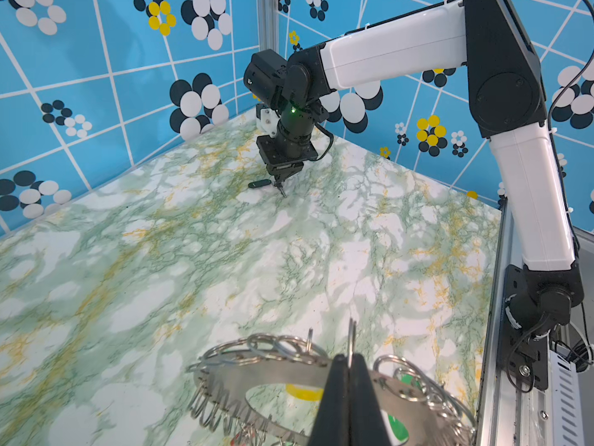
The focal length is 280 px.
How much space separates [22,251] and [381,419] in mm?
592

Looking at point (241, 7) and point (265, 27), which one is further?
point (265, 27)

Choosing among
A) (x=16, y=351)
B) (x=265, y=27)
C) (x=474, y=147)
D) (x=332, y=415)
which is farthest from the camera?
(x=265, y=27)

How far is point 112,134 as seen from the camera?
592 mm

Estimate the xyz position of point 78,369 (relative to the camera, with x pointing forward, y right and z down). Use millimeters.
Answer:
(388, -247, 159)

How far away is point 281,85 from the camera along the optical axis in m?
0.421

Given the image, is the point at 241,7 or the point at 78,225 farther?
the point at 241,7

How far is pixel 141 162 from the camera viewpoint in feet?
2.165

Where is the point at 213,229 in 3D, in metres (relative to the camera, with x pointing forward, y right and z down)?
(0.526, -0.139, 0.009)

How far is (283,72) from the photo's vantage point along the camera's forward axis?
0.423 metres

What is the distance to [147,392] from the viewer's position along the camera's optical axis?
370mm

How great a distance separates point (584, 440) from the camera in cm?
31.6

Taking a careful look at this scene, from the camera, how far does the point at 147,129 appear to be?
0.638 meters

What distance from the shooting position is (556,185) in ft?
0.793

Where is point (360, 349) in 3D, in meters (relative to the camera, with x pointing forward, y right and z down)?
(0.394, 0.094, 0.167)

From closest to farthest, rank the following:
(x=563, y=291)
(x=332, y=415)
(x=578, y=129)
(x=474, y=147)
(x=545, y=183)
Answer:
1. (x=332, y=415)
2. (x=545, y=183)
3. (x=563, y=291)
4. (x=578, y=129)
5. (x=474, y=147)

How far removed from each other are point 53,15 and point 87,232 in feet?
0.969

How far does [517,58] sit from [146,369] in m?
0.502

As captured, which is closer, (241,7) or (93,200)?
(93,200)

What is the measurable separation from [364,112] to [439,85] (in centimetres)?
20.4

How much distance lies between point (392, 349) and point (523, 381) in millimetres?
191

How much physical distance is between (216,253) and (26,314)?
227 mm

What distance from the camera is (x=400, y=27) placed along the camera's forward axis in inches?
10.59
